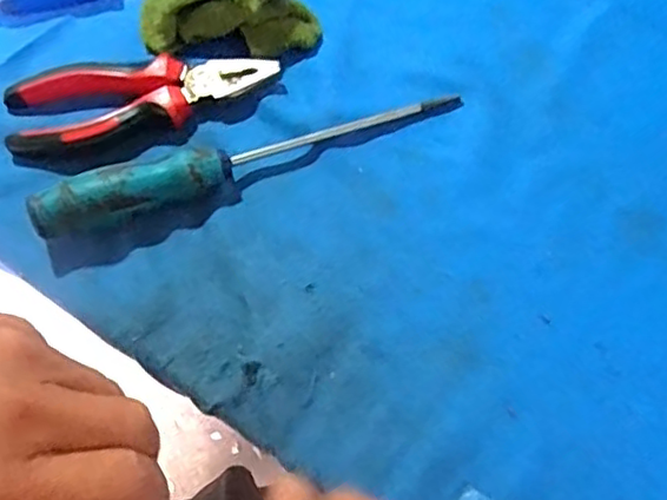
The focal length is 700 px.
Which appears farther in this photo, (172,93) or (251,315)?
(172,93)

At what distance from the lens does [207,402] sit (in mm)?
355

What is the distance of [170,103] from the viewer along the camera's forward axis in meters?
0.41

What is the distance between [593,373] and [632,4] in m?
0.25

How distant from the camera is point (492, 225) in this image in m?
0.39

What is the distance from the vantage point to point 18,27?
44.6cm

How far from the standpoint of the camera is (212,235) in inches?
15.43

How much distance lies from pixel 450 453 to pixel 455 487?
1.6 centimetres

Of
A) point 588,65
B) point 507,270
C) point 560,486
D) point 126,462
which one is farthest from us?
point 588,65

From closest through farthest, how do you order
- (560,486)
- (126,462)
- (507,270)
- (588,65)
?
(126,462), (560,486), (507,270), (588,65)

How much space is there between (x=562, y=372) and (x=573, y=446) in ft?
0.12

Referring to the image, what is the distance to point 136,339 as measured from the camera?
1.201ft

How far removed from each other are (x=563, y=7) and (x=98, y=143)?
0.31 m

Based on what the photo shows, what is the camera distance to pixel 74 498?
20.6cm

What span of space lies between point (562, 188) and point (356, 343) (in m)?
0.15

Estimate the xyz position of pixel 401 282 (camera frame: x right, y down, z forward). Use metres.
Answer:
(0.037, 0.018, 0.380)

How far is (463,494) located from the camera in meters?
0.34

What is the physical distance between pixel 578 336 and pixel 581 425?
46 millimetres

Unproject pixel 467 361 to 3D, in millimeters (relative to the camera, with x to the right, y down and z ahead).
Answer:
(70, 58, 363)

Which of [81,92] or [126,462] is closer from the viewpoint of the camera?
[126,462]

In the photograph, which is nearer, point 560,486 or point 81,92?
point 560,486

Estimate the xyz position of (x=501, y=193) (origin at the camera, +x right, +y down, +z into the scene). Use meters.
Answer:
(0.096, -0.032, 0.400)

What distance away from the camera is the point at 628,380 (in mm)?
363
